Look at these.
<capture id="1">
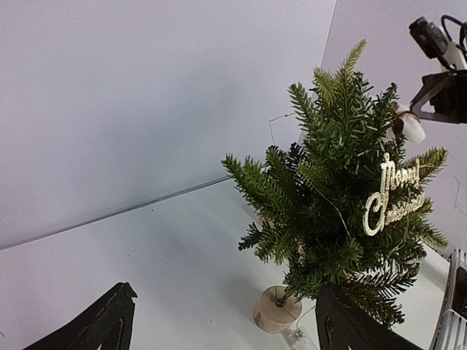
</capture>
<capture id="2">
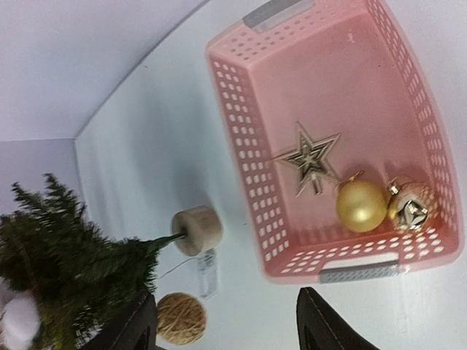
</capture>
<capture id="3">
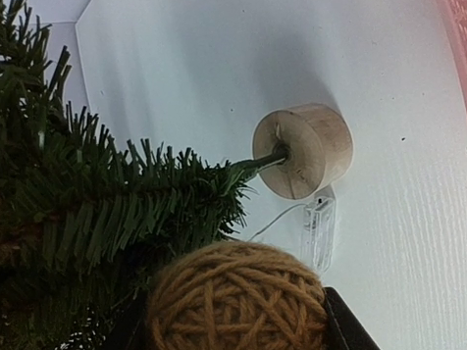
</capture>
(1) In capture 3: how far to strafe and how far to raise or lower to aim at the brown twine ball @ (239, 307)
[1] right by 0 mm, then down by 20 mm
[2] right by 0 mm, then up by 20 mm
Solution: [2] right by 0 mm, then up by 20 mm
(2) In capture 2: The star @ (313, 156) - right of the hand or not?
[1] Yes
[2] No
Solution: [1] Yes
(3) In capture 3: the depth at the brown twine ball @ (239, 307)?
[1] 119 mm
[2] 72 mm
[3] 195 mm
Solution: [2] 72 mm
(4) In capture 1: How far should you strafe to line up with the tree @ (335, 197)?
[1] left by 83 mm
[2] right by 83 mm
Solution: [2] right by 83 mm
